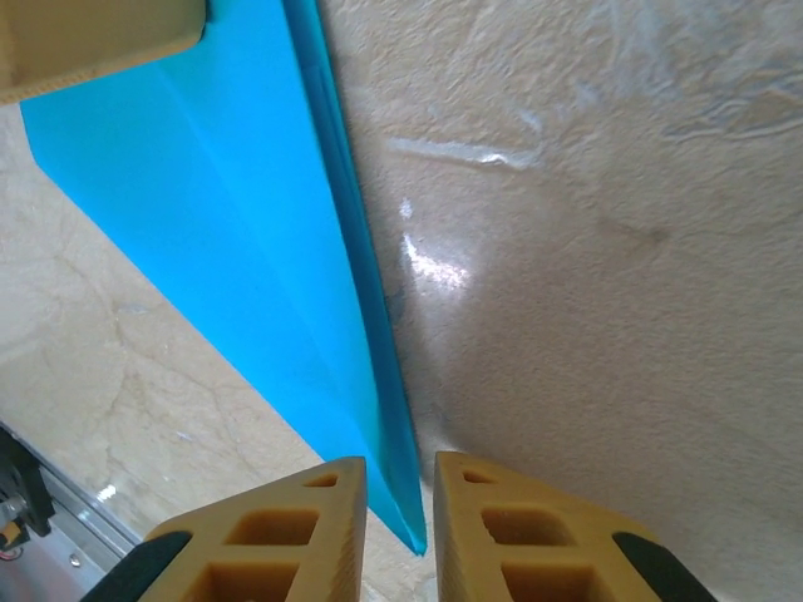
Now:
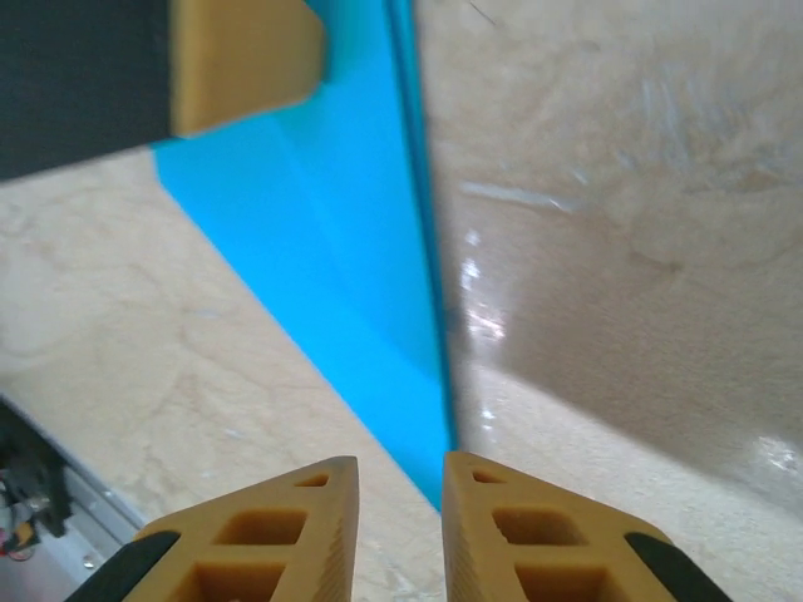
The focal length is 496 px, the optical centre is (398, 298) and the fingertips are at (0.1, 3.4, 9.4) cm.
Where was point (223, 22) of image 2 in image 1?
out of view
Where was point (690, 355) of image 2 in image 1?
[682, 349]
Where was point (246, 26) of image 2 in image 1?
out of view
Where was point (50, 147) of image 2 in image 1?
out of view
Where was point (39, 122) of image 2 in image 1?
out of view
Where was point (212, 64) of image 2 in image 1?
out of view
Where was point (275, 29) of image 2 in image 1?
out of view
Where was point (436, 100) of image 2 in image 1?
[342, 31]
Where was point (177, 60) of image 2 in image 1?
out of view
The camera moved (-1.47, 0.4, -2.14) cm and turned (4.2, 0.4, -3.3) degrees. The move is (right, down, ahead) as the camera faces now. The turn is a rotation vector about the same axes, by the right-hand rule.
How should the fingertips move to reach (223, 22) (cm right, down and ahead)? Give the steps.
Match in image 1: out of view, so can't triangulate
Depth by eye ≈ 8.4 cm
Right of the camera = (x - centre x) × depth / focal length = (223 - 398) × 8.4 / 496 = -3.0 cm
Down from the camera = (y - centre y) × depth / focal length = (22 - 298) × 8.4 / 496 = -4.7 cm
From the fingertips = (right, down, depth) - fingertips = (-3.0, -4.7, 8.4) - (0.1, 3.4, 9.4) = (-3.1, -8.1, -1.0) cm
Would the fingertips close on that exact spot? no
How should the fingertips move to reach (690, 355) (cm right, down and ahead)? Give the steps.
Match in image 1: (682, 349)
Lens distortion: small
Without the rotation = (682, 349) rotated by (-4.2, -0.4, 3.3) degrees = (676, 402)
Parallax in y = 402 - 355 = 47 px
Pixels from centre = 402 - 298 = 104 px
Depth = (focal length × move down - pixels from centre × move ahead) / parallax = (496 × 0.4 - 104 × (-2.14)) / 47 = (198.4 - (-222.56)) / 47 = 420.96 / 47 = 9.0 cm
Right of the camera = (x - centre x) × depth / focal length = (690 - 398) × 9.0 / 496 = 5.3 cm
Down from the camera = (y - centre y) × depth / focal length = (355 - 298) × 9.0 / 496 = 1.0 cm
From the fingertips = (right, down, depth) - fingertips = (5.3, 1.0, 9.0) - (0.1, 3.4, 9.4) = (5.2, -2.4, -0.4) cm
Would the fingertips close on that exact spot? no
